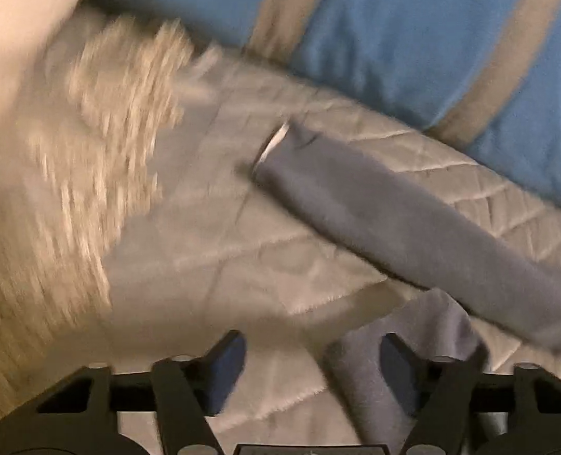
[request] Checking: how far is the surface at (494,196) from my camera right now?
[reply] 34.4 centimeters
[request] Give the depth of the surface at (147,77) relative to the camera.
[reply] 27.2 centimeters
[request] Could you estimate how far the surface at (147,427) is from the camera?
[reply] 13.5 centimeters
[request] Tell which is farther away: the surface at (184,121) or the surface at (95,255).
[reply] The surface at (184,121)
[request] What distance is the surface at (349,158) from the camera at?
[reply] 28.8 centimeters
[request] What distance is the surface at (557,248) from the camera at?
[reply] 31.4 centimeters
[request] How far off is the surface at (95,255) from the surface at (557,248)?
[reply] 39.5 centimeters
